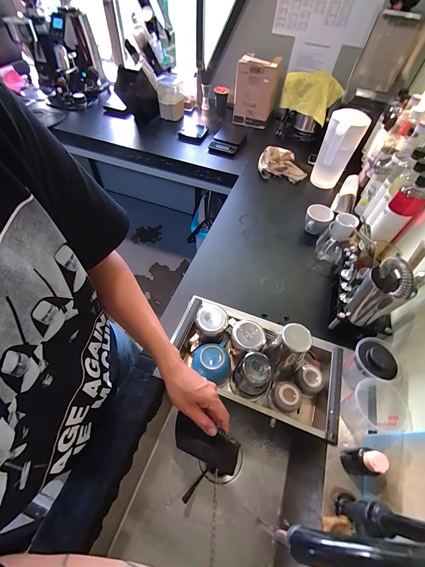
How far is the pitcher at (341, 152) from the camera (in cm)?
91.6
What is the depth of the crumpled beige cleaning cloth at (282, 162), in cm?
106.2
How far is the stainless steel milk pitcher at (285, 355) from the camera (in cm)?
54.3
